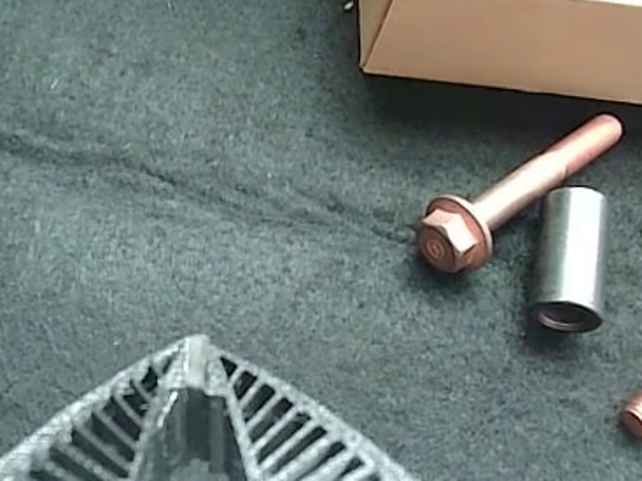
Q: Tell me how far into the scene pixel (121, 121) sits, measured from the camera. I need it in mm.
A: 217 mm.
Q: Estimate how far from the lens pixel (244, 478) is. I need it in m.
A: It's roughly 0.107 m from the lens.
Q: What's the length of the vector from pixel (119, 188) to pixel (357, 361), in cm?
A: That's roughly 7.7 cm.
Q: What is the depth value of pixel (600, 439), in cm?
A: Estimated at 20.5 cm.
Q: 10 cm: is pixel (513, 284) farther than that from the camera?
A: Yes
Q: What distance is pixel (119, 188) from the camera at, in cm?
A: I'd say 20.8 cm.
